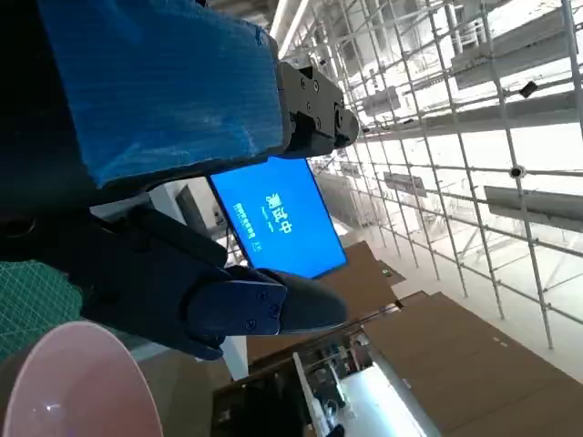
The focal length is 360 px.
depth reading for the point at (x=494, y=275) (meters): 3.55
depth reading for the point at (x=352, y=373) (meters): 3.12
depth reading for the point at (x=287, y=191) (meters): 1.27
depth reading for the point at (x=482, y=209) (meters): 3.58
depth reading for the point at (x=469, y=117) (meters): 3.17
